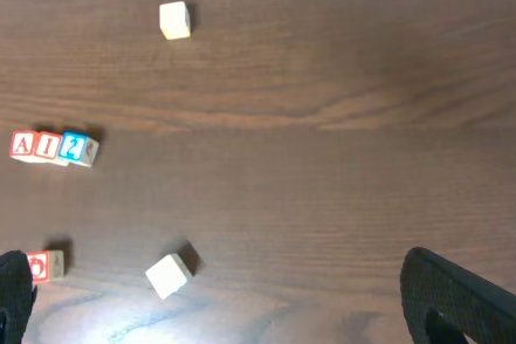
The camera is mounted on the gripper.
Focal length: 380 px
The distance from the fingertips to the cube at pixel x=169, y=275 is 0.29m.
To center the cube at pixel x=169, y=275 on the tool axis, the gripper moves 0.04m left and 0.20m down.
